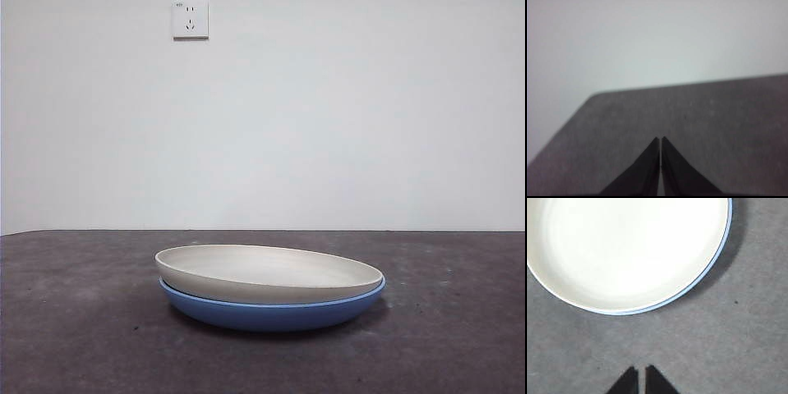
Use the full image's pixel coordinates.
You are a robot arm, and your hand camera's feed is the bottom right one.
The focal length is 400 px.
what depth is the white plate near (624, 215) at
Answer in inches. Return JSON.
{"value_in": 15.9}
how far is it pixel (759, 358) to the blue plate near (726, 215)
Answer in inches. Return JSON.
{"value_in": 5.1}
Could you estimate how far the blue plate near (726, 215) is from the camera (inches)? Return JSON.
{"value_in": 14.2}
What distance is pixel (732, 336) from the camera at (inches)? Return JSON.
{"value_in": 13.8}
